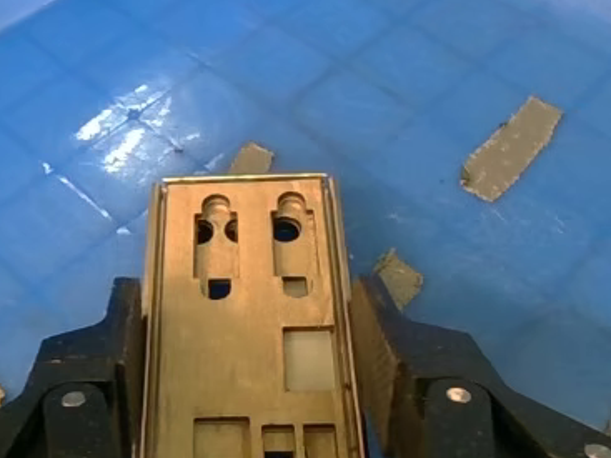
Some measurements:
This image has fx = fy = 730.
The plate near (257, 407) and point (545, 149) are 5.1 inches apart.
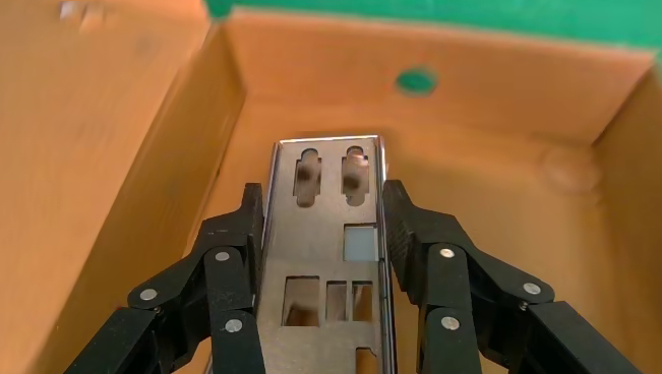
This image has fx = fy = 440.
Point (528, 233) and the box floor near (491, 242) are 0.7 inches apart.
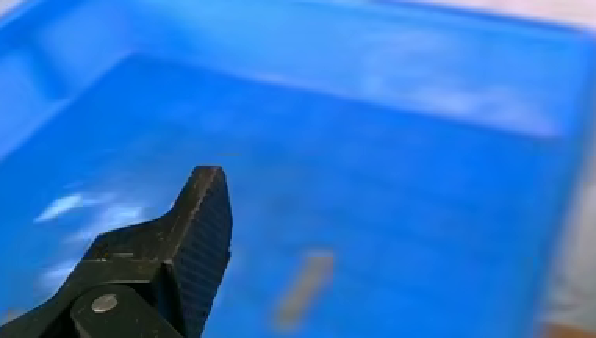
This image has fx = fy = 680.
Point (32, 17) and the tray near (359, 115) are 8.6 inches apart.
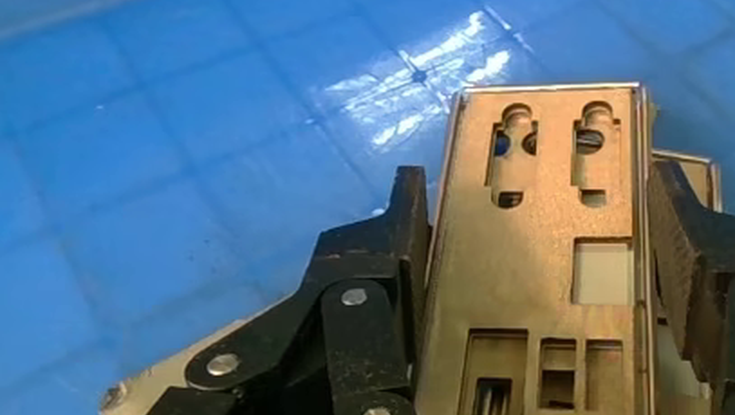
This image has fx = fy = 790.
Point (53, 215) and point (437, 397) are 3.9 inches apart.
